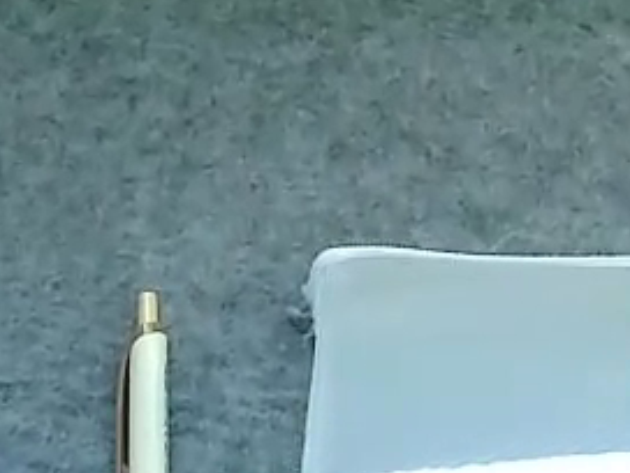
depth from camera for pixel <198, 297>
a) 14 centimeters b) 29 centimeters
b
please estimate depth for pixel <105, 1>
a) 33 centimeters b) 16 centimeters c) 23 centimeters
a
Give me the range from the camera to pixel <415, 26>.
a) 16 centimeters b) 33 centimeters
b
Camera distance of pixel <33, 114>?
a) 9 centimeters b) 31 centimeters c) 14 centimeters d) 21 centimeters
b
